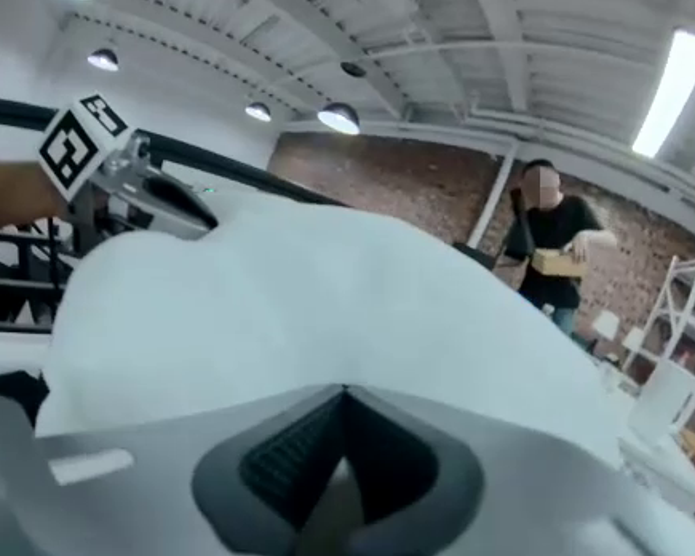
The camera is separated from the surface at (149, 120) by 3.62m.
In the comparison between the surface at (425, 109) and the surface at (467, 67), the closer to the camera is the surface at (467, 67).
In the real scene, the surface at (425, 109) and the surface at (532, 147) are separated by 1.80m, point to point.
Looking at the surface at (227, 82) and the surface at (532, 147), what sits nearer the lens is the surface at (532, 147).
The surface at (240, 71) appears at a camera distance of 3.92m.
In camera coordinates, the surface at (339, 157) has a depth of 4.36m.
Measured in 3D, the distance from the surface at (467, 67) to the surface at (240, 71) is 4.65m.
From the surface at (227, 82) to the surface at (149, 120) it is 1.97m.
